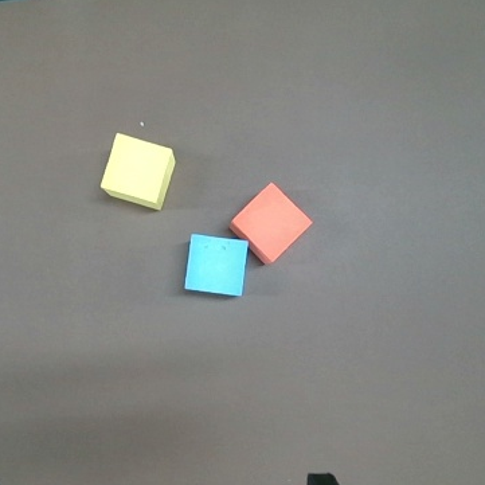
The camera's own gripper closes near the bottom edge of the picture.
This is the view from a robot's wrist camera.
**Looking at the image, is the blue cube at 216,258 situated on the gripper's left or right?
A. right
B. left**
A

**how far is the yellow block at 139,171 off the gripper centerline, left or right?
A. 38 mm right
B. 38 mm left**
B

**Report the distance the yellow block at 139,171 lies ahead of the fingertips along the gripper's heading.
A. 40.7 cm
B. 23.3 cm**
A

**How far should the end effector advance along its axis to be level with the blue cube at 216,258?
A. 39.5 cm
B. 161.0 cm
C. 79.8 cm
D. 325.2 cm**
A

